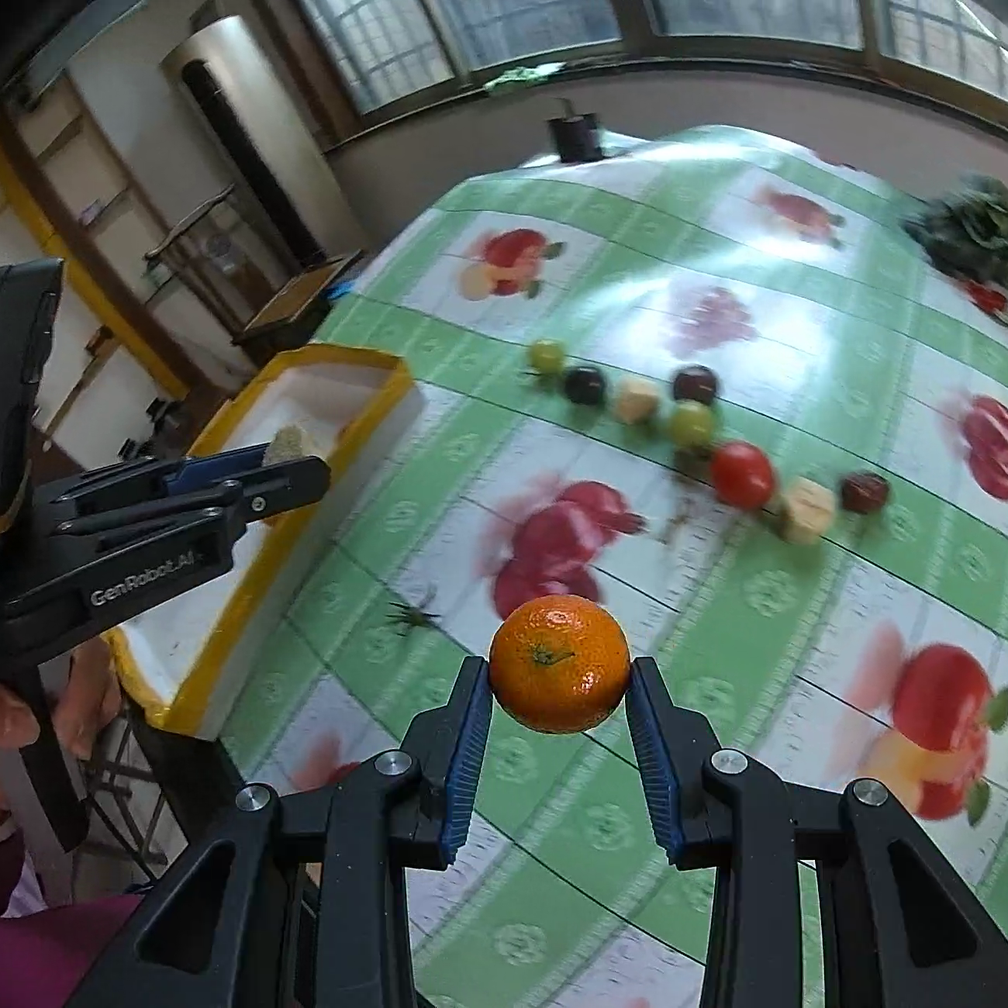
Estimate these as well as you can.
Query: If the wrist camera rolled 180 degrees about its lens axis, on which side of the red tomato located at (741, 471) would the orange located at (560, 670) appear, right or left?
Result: Right.
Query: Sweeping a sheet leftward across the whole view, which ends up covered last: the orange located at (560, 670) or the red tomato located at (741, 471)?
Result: The orange.
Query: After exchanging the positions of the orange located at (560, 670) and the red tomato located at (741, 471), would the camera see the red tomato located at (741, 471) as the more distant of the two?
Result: No.
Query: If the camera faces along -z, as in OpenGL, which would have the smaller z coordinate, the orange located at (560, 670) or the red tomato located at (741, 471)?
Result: The red tomato.
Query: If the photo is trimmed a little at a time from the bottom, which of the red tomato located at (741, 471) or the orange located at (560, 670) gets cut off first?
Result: The orange.
